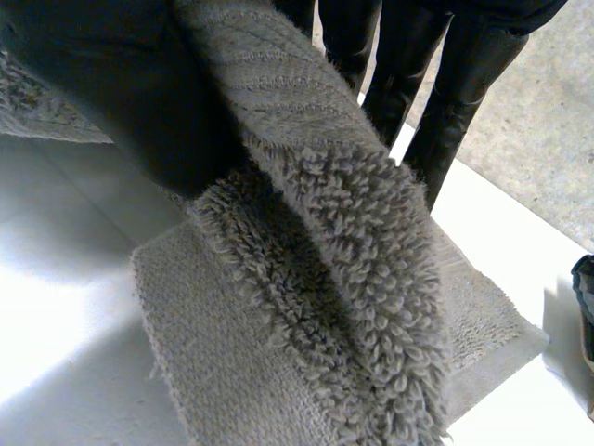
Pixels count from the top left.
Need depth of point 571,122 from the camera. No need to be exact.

50 centimetres.

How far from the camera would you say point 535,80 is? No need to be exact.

50 centimetres or so.

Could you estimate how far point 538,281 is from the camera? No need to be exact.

About 34 centimetres.

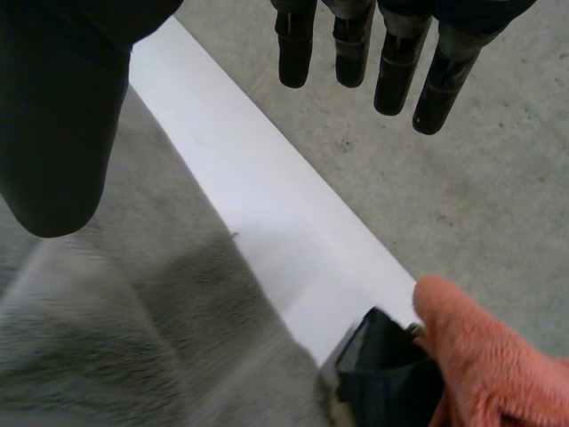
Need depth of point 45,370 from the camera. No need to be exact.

18 centimetres.

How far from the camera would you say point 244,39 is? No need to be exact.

67 centimetres or so.

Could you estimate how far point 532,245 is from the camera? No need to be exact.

About 53 centimetres.

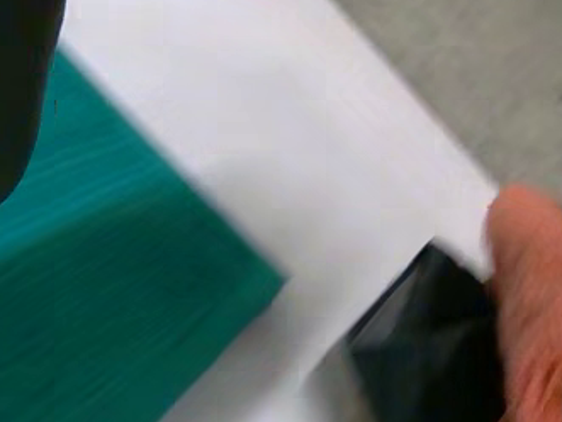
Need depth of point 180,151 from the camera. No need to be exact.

33 centimetres.

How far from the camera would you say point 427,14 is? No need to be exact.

60 centimetres or so.

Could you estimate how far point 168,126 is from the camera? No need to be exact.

About 34 centimetres.

